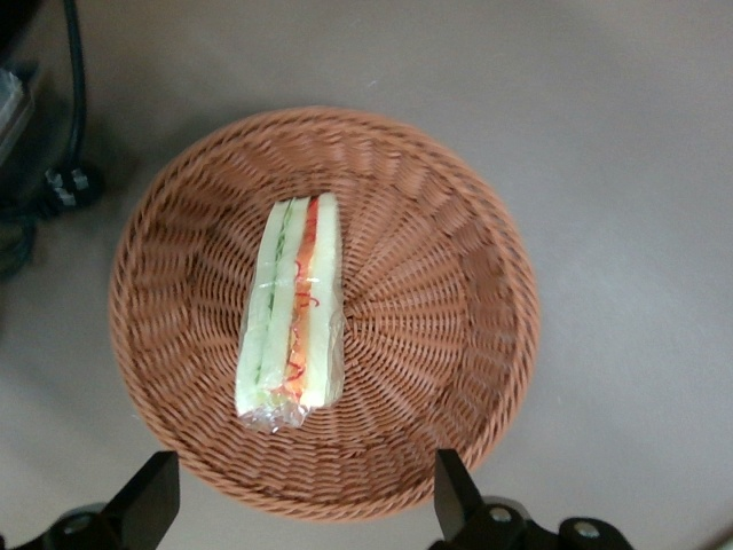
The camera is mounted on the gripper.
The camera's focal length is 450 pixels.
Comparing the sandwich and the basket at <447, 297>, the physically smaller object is the sandwich.
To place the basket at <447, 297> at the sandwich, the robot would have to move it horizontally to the left in the image.
